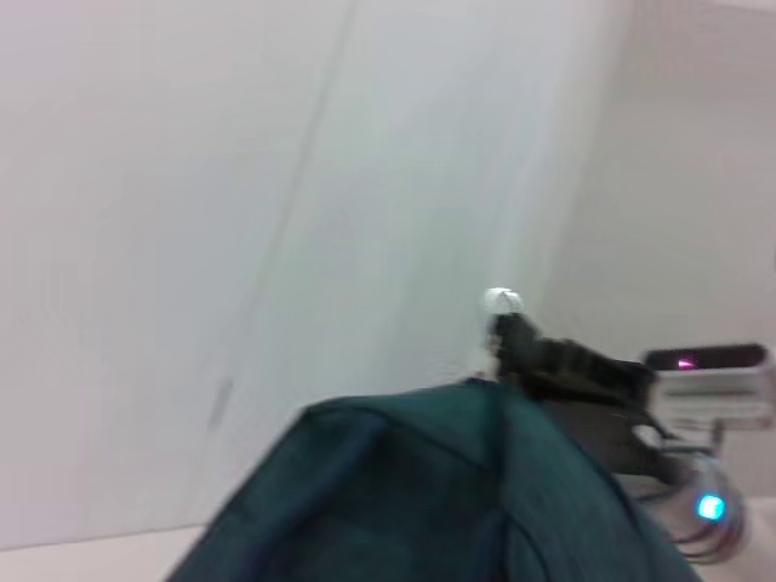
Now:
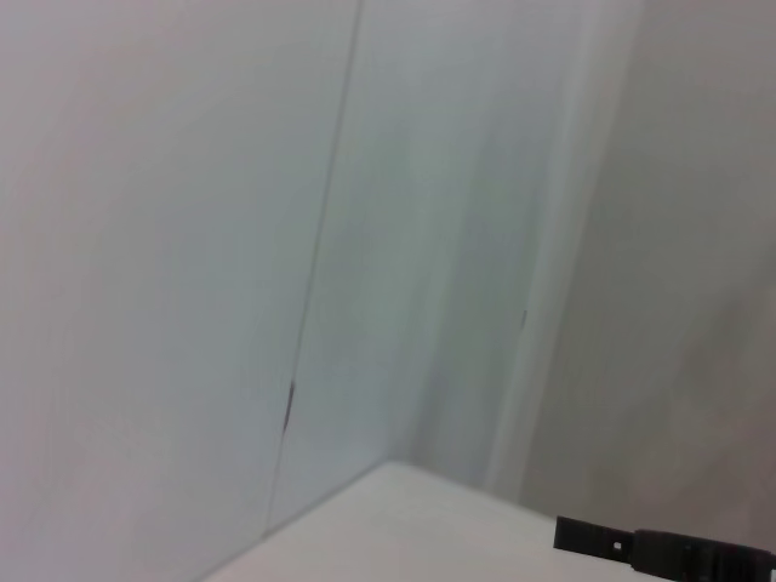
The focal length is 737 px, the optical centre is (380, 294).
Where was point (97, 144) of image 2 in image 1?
[118, 87]
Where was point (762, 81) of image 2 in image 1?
[680, 259]
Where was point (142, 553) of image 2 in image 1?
[65, 480]
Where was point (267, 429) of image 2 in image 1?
[199, 414]
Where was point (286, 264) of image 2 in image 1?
[245, 262]
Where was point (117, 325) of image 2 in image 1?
[96, 244]
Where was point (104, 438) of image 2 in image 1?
[62, 343]
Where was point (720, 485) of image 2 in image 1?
out of view
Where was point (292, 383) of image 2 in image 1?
[230, 380]
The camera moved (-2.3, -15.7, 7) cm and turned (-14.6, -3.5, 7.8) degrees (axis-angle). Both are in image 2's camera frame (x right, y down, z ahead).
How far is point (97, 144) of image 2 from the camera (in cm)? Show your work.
Same point in image 1: (118, 87)
Lens distortion: small
With the camera's turn undone = (118, 87) rotated by (14.6, 3.5, -7.8) degrees = (102, -88)
Shift in y = -88 - 144 = -232 px
Pixels from centre = -88 - 294 = -382 px
Depth = (focal length · move down - pixels from centre · move ahead) / shift = (737 · (-15.7) - (-382) · 7) / (-232) = (-11570.9 - (-2674)) / (-232) = -8896.9 / (-232) = 38.3 cm
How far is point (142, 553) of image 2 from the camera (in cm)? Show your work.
Same point in image 1: (65, 480)
Lens distortion: small
With the camera's turn undone = (65, 480) rotated by (14.6, 3.5, -7.8) degrees = (141, 322)
Shift in y = 322 - 553 = -231 px
Pixels from centre = 322 - 294 = 28 px
Depth = (focal length · move down - pixels from centre · move ahead) / shift = (737 · (-15.7) - 28 · 7) / (-231) = (-11570.9 - 196) / (-231) = -11766.9 / (-231) = 50.9 cm
